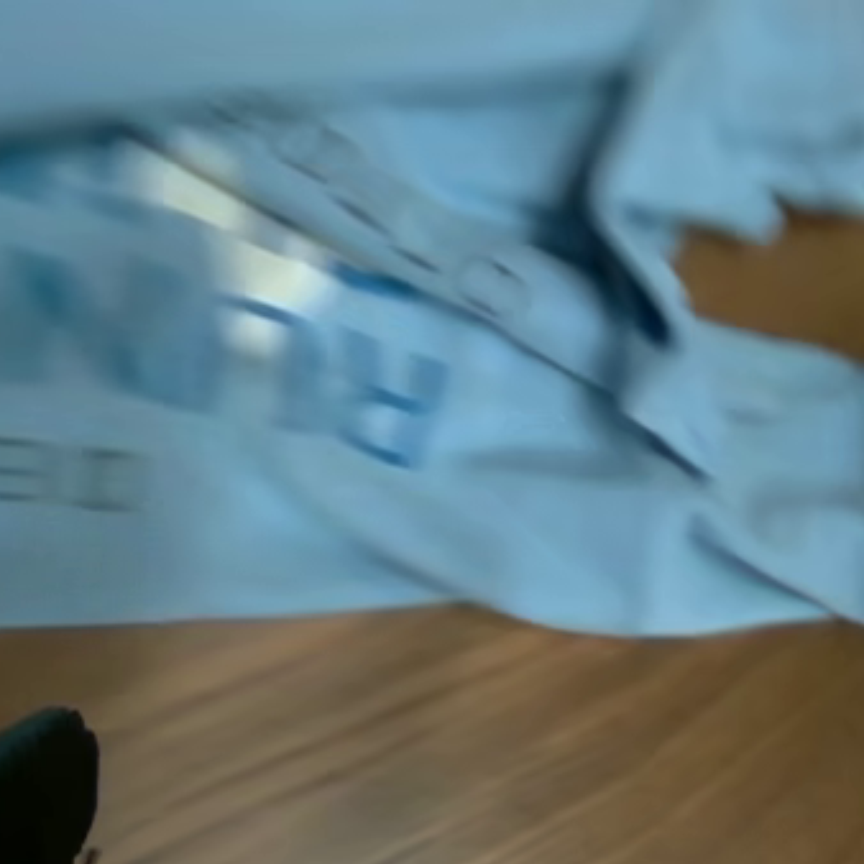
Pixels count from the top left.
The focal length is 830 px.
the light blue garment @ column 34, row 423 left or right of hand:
left
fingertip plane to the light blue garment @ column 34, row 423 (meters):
0.100
